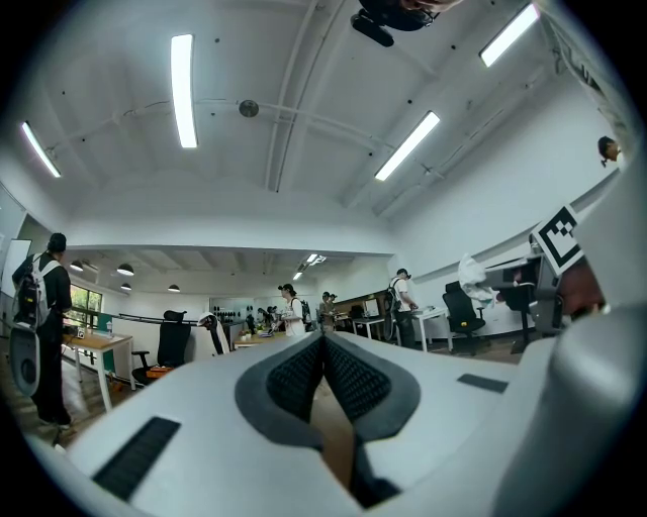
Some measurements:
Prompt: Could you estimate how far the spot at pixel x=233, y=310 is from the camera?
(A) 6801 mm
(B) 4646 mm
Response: B

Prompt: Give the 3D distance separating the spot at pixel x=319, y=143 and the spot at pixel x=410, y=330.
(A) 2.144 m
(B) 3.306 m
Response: B

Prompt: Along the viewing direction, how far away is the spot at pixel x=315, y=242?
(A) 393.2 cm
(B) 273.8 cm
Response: B

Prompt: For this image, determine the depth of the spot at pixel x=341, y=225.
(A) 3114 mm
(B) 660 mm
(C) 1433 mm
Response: A

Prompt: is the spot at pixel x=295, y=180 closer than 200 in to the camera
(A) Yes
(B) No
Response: A

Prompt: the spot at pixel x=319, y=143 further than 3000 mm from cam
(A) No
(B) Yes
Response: A

